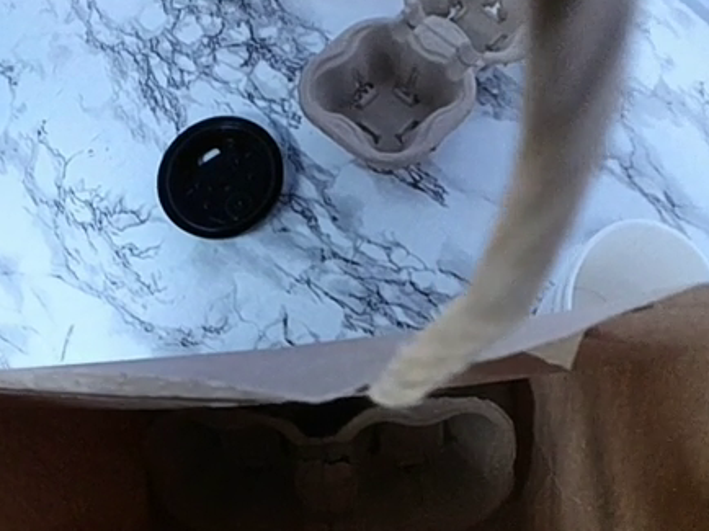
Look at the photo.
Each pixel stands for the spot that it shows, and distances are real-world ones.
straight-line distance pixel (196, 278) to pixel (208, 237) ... 3 cm.
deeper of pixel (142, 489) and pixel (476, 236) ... Pixel (476, 236).
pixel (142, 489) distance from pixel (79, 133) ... 29 cm.
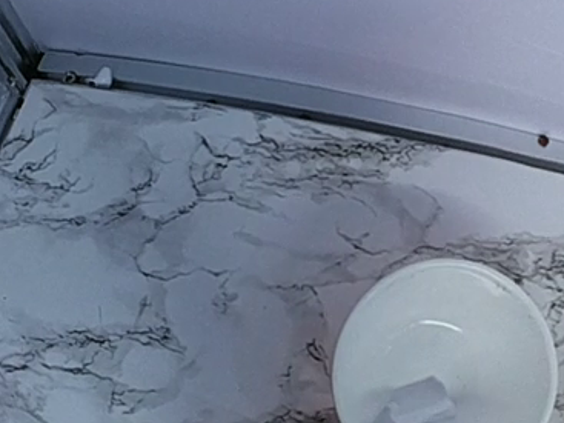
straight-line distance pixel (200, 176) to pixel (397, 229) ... 13 cm.
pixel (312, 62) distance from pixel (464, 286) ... 19 cm.
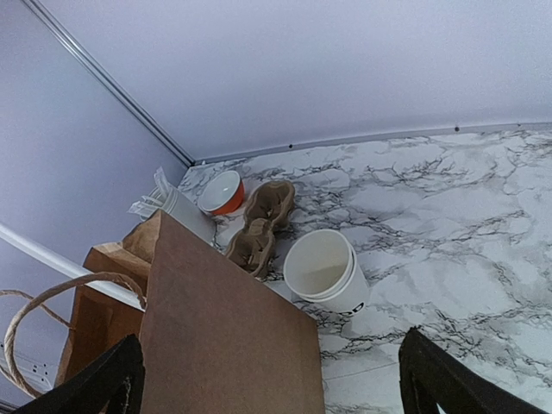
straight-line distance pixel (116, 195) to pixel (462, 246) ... 90 cm.
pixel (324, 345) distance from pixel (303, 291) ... 12 cm.
